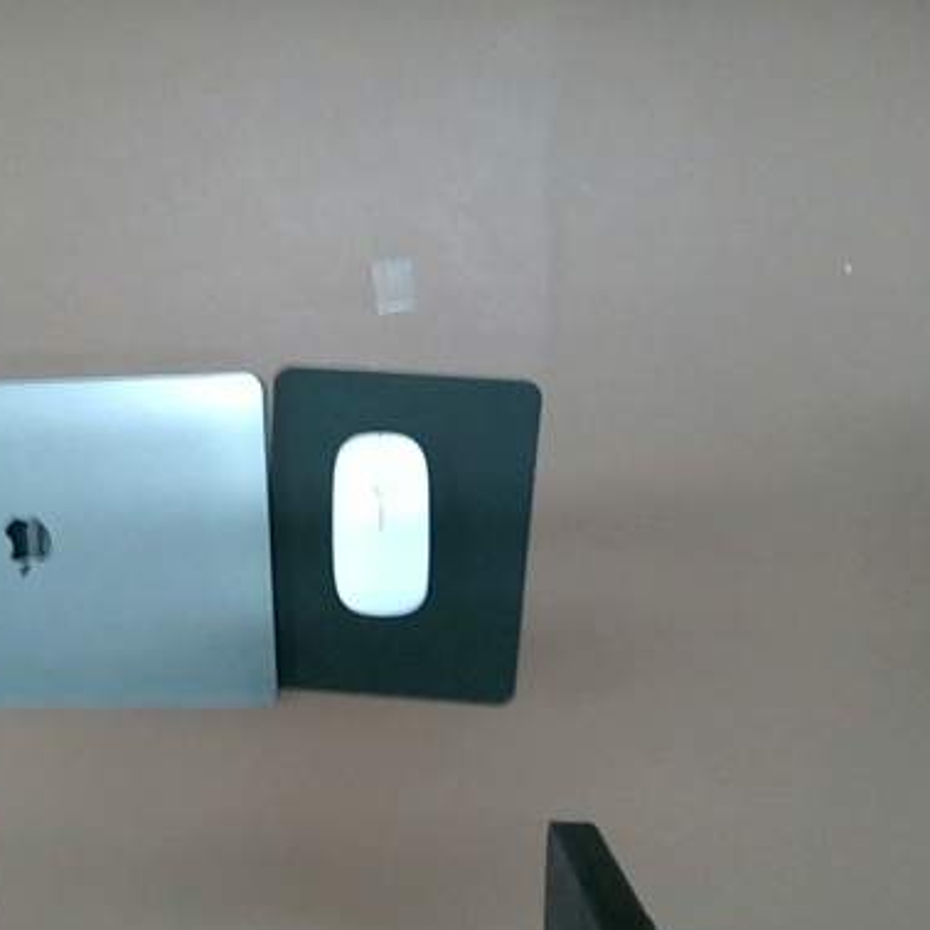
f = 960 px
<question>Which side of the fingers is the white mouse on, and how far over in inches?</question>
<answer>1.7 inches to the right</answer>
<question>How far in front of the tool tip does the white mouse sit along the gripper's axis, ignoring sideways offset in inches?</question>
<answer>Approx. 16.8 inches</answer>
